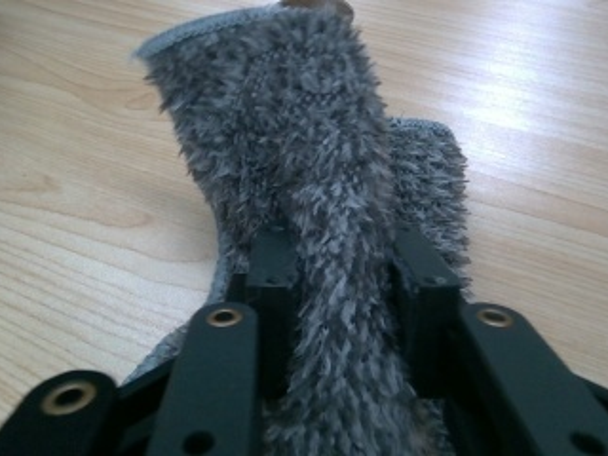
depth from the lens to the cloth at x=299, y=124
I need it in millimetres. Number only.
94
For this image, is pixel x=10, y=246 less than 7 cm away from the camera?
Nope
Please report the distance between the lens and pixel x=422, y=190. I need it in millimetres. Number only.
126
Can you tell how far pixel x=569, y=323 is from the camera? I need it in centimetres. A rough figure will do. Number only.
13
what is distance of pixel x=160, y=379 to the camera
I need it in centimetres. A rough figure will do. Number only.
7
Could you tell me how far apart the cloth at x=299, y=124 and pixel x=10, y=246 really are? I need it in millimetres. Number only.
124
